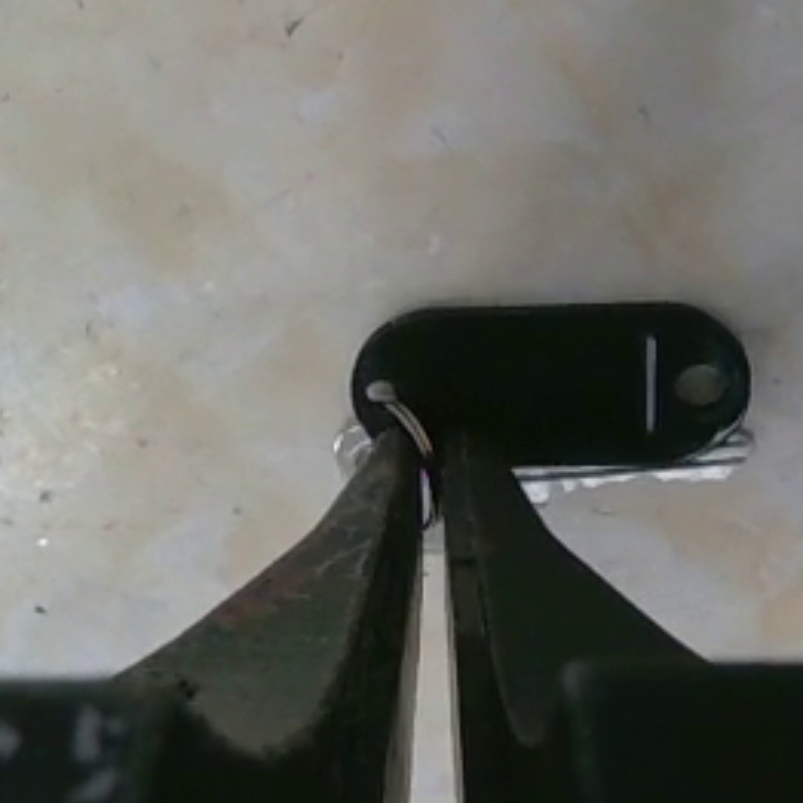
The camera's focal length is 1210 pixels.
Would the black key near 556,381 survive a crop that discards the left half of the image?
Yes

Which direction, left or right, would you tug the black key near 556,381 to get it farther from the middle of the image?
Right

